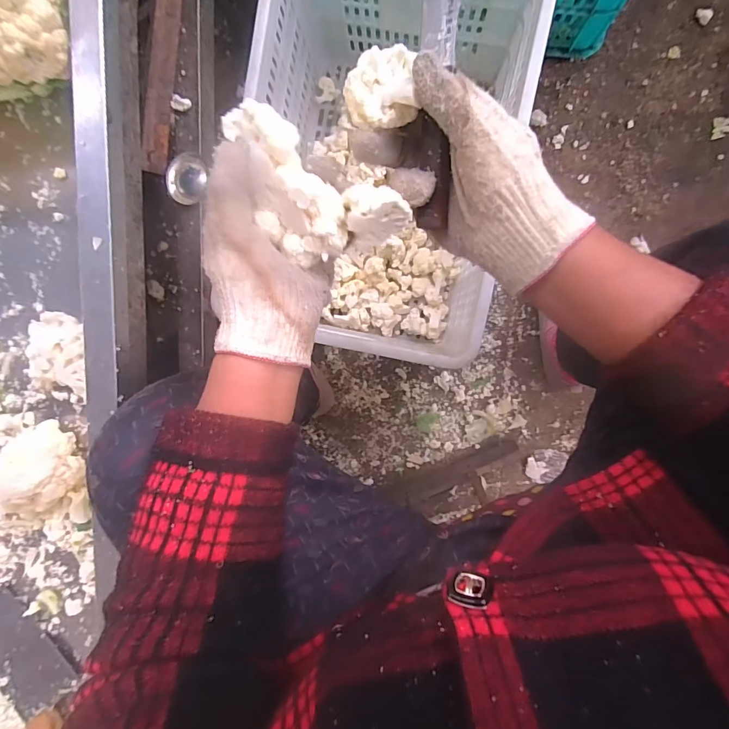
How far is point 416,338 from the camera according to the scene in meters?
0.76

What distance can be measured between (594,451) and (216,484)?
330mm

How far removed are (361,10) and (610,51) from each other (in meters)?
0.43

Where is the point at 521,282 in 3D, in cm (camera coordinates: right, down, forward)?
(10.4, -5.4, 27.2)

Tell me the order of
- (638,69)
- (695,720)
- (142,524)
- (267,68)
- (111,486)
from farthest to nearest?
(638,69), (267,68), (111,486), (142,524), (695,720)

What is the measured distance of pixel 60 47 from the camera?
365 mm

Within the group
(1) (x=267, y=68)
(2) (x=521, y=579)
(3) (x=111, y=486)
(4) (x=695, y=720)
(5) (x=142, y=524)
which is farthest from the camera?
(1) (x=267, y=68)

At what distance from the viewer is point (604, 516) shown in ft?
1.02

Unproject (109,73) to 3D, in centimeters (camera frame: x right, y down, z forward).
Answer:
(-21.9, -25.1, 35.5)

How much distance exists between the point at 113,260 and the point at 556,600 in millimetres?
418

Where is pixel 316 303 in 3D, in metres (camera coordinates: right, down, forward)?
(-0.035, -0.044, 0.298)

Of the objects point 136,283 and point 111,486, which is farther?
point 136,283

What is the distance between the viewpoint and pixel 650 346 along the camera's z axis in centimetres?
23.8

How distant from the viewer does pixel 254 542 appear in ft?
0.91

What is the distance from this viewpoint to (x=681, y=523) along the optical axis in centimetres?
28.5

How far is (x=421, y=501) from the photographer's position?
2.639 feet

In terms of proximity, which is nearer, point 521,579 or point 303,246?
point 521,579

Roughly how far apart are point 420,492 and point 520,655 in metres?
0.63

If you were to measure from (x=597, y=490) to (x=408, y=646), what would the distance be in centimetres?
18.7

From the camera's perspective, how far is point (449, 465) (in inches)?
31.19

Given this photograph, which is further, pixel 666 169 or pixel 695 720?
pixel 666 169

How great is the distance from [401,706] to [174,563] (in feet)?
0.52

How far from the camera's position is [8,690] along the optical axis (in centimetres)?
48.6
